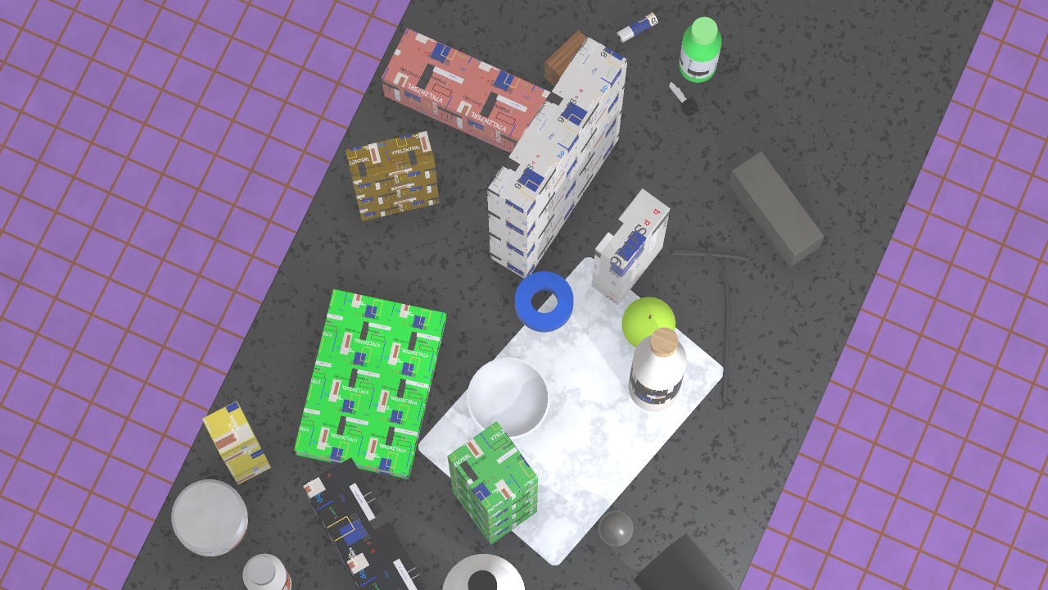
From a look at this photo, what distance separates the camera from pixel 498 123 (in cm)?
303.8

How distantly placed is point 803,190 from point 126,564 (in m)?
1.244

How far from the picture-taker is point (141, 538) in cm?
377.3

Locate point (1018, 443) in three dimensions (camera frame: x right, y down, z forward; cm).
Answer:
(72.7, 21.8, 380.8)

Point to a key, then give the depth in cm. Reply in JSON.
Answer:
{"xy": [685, 102], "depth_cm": 311.5}

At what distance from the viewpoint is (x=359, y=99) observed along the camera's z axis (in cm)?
394.0

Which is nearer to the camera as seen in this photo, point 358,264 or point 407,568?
point 407,568

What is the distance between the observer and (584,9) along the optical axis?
3.148 metres

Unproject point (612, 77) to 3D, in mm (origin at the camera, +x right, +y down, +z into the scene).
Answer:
(97, -237, 2823)

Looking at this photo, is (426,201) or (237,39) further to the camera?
(237,39)

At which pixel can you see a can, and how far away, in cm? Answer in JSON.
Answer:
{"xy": [210, 518], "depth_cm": 295.7}

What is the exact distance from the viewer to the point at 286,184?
3907 mm

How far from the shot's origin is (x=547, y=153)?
9.191 ft

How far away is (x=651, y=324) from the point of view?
2.991 metres

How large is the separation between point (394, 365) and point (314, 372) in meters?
0.093

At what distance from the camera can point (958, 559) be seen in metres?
3.766

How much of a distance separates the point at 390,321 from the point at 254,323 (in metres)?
0.164

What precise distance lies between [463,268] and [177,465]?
89.9 centimetres

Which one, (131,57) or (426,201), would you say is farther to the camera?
(131,57)
